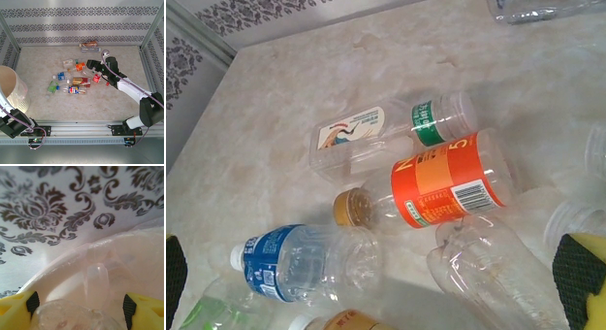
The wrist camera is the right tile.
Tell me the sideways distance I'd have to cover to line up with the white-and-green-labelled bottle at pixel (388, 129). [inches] 0.7in right
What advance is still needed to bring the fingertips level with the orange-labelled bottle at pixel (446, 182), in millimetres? 156mm
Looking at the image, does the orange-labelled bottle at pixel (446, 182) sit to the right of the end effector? yes
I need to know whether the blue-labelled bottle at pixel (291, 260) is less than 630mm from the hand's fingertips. yes
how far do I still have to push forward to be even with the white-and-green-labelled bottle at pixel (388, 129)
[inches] 9.2in
